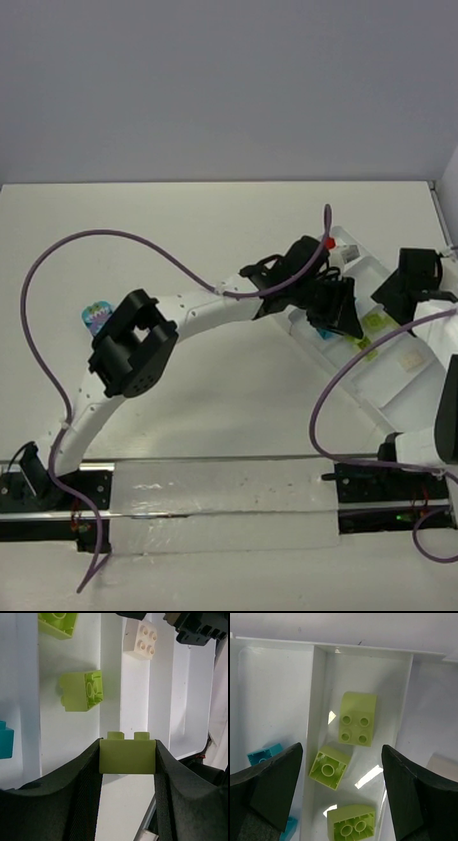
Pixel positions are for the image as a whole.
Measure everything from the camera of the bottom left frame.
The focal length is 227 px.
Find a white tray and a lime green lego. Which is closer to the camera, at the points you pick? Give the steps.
White tray: at (109, 662), depth ≈ 22.3 cm
Lime green lego: at (127, 755), depth ≈ 12.6 cm
Comparison: 12.6 < 22.3
Answer: lime green lego
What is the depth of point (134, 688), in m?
0.270
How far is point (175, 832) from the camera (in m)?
0.063
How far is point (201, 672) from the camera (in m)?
0.352
